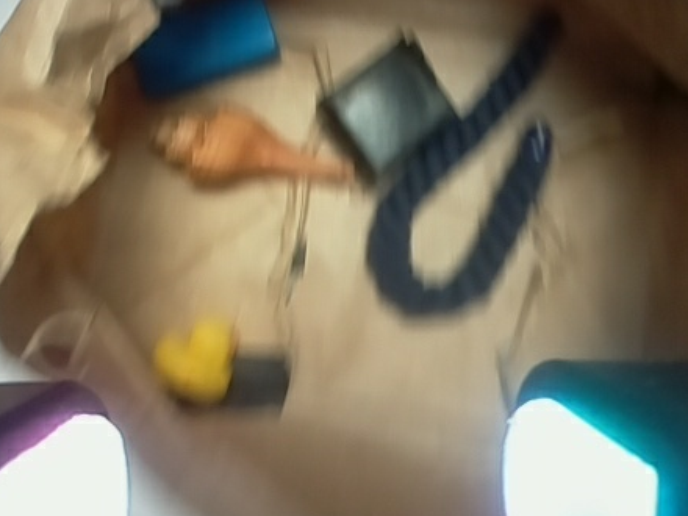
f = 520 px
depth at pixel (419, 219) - 9.7 in
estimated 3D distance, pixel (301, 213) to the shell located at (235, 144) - 1.7 in
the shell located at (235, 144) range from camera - 8.8 in
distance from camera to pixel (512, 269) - 9.7 in
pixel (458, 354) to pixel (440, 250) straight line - 1.9 in
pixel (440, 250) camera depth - 9.7 in
